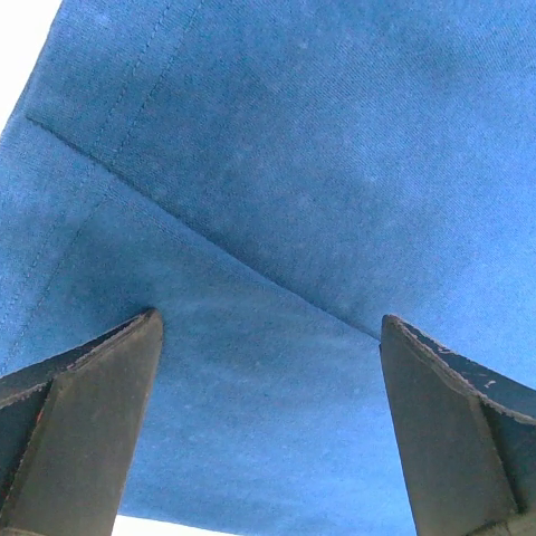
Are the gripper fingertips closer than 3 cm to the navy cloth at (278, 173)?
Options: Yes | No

No

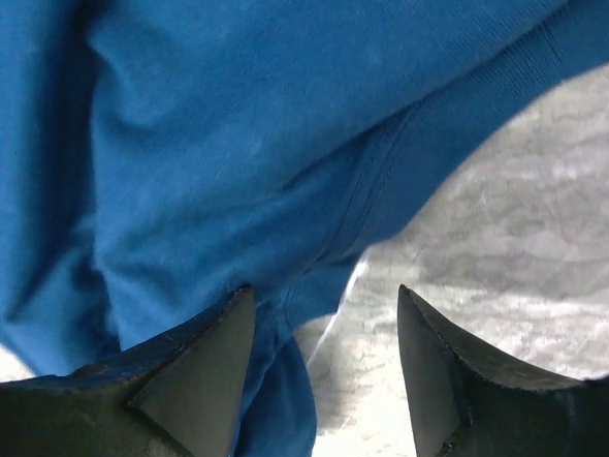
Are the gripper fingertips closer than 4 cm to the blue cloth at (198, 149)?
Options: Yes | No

No

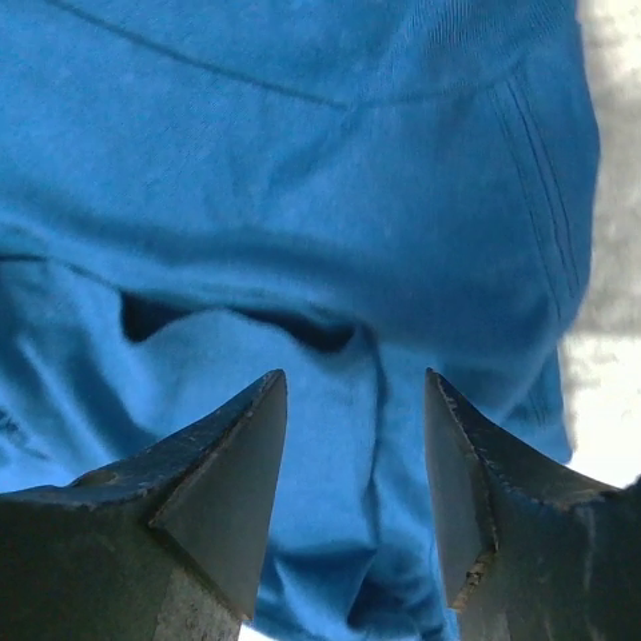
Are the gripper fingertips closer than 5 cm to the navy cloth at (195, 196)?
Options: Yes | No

No

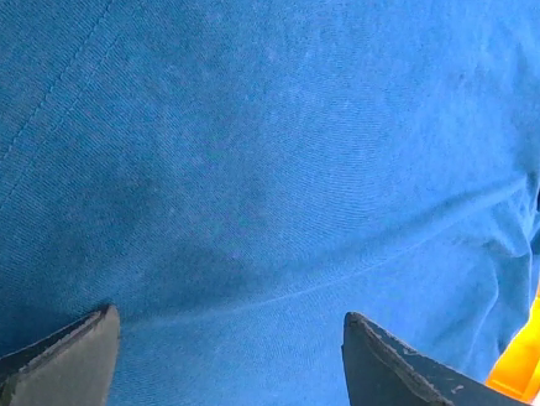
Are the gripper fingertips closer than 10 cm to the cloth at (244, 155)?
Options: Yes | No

Yes

